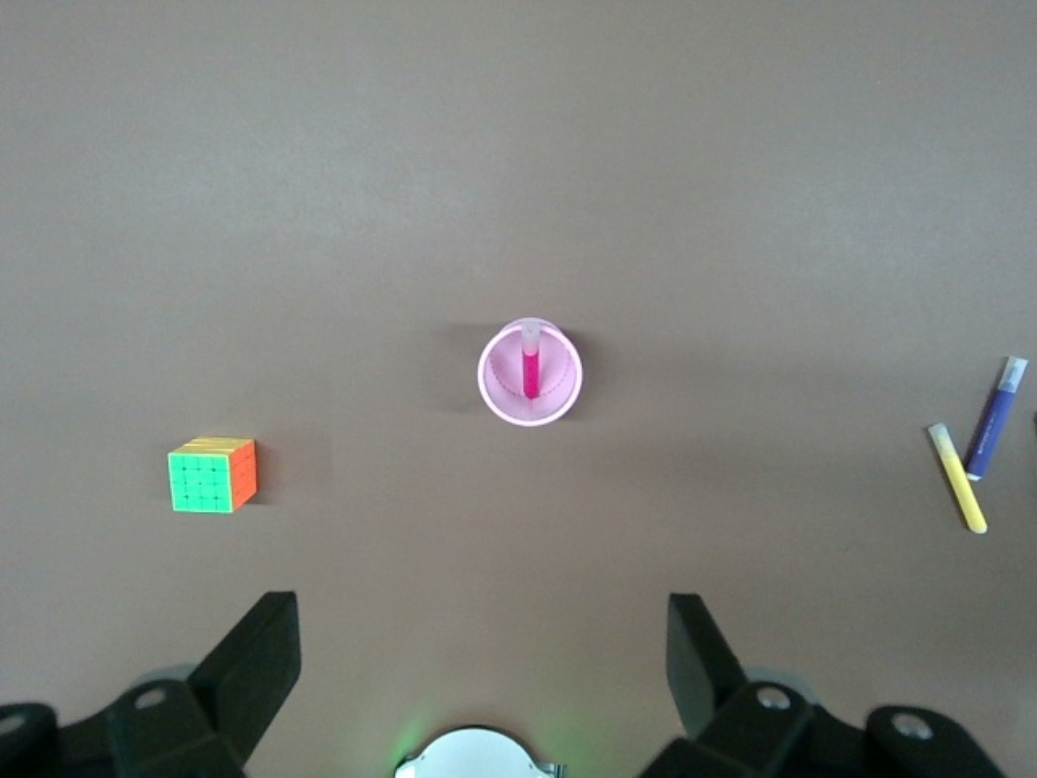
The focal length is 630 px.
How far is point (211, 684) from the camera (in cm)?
11.5
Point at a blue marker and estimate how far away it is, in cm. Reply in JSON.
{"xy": [1002, 401], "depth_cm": 63.3}
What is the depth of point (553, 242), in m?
0.615
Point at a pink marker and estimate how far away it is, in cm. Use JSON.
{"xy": [530, 328], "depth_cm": 54.3}
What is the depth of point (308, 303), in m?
0.630
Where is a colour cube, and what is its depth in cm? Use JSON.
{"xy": [211, 469], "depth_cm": 60.7}
